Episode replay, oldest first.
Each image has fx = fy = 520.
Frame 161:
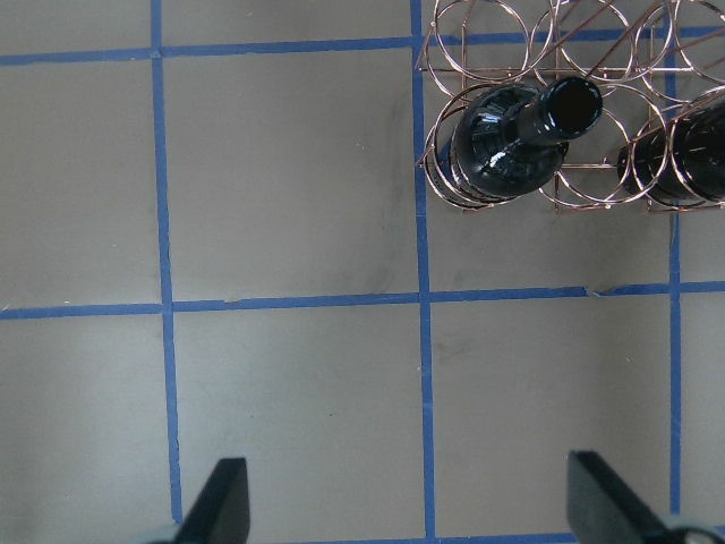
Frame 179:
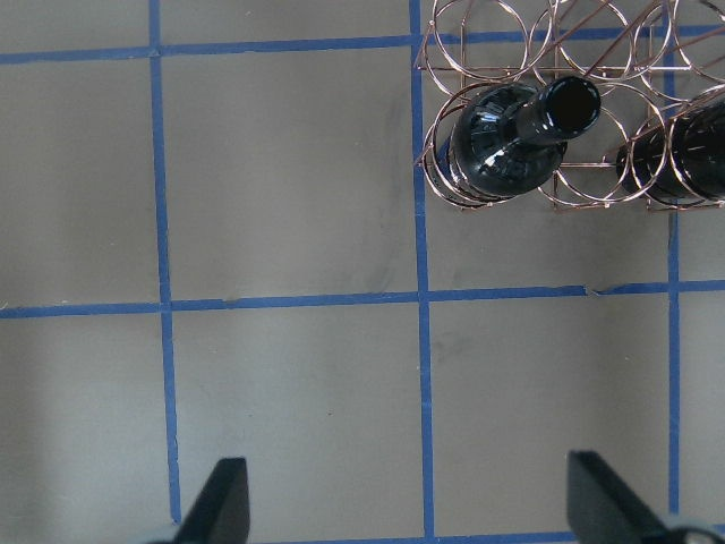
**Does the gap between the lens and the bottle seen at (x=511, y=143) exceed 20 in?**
no

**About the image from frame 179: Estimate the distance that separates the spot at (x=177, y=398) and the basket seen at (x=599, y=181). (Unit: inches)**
They're about 18 in apart.

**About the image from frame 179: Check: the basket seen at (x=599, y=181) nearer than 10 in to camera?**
no

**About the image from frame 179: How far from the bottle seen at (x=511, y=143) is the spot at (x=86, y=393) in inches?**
Just about 18 in.

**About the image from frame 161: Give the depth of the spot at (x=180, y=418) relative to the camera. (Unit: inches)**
Estimated at 20 in.

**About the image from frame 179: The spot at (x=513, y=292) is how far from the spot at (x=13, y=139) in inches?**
It's about 19 in.

